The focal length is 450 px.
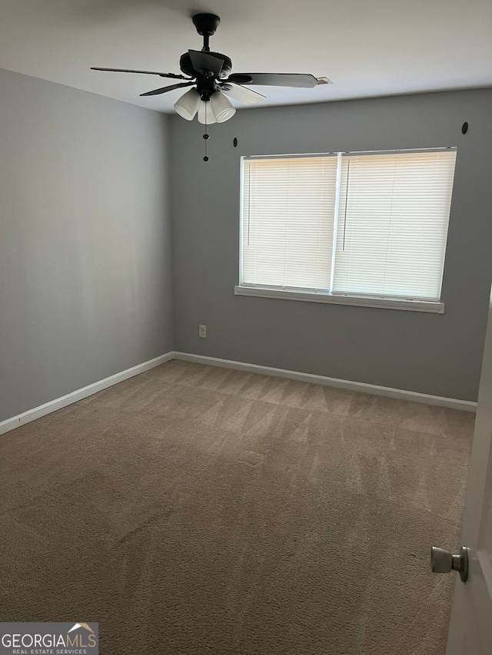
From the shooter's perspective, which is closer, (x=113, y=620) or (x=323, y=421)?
(x=113, y=620)

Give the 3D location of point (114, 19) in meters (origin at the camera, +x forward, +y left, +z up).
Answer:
(2.12, 0.61, 1.44)

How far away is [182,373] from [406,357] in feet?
6.81

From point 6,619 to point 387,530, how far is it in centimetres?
172

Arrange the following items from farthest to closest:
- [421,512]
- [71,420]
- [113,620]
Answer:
[71,420] → [421,512] → [113,620]

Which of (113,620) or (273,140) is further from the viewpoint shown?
(273,140)

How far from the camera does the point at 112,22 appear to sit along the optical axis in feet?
7.07

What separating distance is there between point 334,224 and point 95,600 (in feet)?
10.4

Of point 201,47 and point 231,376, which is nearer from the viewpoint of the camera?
point 201,47

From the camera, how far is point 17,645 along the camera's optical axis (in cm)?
165

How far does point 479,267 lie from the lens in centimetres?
344

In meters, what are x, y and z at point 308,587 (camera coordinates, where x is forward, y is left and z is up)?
(1.93, -0.27, -1.11)

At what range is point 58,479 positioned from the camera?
8.73ft

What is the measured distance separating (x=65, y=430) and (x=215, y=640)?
2016mm

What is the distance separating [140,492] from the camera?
2549mm

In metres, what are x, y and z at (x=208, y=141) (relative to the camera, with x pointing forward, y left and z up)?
(4.20, 0.35, 1.72)

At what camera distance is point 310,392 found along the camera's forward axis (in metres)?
4.04

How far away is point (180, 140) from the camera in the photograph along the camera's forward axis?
435 centimetres

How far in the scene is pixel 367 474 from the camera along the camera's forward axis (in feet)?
9.11

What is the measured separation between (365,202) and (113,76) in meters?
2.10

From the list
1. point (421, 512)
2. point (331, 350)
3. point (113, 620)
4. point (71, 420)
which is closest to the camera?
point (113, 620)

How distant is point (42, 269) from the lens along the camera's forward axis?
333cm

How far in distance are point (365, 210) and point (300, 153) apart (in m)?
0.75
